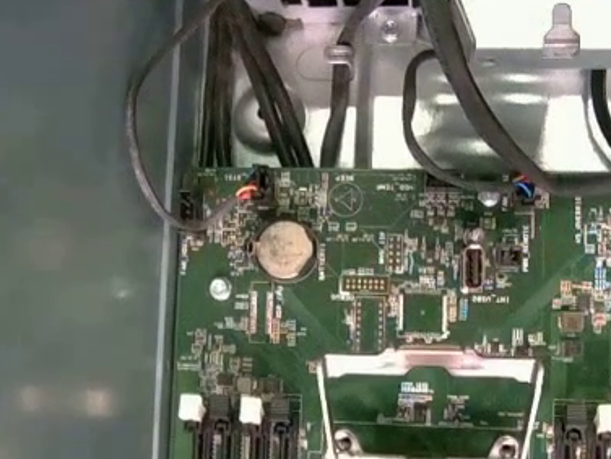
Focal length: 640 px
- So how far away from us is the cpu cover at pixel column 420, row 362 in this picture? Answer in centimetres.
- roughly 21.6 centimetres
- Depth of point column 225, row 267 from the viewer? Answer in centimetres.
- roughly 23.6 centimetres
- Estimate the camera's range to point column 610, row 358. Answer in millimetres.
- roughly 206 millimetres
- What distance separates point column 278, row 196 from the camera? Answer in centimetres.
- roughly 23.5 centimetres
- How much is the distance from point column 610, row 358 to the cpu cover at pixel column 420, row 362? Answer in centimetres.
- roughly 6.5 centimetres
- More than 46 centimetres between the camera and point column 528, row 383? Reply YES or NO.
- NO
